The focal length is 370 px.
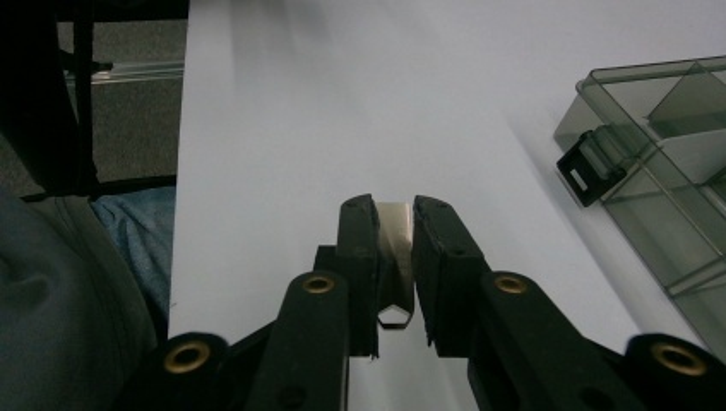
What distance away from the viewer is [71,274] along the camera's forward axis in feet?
0.68

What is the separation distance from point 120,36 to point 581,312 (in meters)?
1.71

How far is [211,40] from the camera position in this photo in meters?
0.25

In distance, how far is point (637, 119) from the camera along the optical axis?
8.48 inches

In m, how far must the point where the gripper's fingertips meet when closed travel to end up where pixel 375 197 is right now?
0.07

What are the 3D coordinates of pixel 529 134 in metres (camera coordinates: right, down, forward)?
(0.095, -0.040, 0.210)

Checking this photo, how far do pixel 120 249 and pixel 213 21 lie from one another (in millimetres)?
172

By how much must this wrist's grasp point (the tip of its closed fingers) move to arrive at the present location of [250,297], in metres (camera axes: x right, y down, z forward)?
(-0.053, 0.030, 0.035)

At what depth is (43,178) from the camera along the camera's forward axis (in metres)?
0.44

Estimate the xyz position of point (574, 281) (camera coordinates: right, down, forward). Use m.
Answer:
(0.091, 0.033, 0.158)

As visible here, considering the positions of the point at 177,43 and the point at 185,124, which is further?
the point at 177,43

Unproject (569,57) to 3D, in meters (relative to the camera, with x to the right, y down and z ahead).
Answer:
(0.145, -0.103, 0.258)

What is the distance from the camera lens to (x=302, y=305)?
64 mm

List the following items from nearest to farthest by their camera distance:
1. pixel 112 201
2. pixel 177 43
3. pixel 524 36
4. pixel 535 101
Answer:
pixel 535 101
pixel 524 36
pixel 112 201
pixel 177 43

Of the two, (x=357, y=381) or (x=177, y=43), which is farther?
(x=177, y=43)

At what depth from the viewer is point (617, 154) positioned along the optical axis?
0.521ft

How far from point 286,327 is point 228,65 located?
21.7 cm

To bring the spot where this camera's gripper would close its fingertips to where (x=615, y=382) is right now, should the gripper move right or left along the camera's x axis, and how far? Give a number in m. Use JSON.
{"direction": "right", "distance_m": 0.023}

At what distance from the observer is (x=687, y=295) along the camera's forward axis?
5.78 inches

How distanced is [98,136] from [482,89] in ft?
3.97

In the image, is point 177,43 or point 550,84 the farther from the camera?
point 177,43

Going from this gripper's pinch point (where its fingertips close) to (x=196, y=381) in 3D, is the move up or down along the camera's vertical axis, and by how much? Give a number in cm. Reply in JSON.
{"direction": "down", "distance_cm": 1.8}

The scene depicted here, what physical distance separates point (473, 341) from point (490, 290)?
0.044ft

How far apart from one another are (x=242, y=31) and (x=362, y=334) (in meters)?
0.24

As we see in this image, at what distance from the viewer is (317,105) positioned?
215 mm

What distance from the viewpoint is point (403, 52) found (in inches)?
9.86

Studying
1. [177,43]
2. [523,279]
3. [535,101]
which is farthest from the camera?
[177,43]
